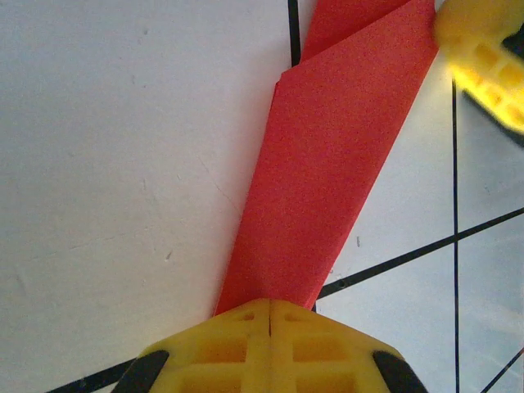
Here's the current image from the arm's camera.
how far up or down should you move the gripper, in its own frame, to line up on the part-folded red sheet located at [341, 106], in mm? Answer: 52 up
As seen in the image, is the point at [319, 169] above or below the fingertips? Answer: above
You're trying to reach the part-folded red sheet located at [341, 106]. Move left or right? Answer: right
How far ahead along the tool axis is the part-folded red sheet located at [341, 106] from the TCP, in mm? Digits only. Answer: 39
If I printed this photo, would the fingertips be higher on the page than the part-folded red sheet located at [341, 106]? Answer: no
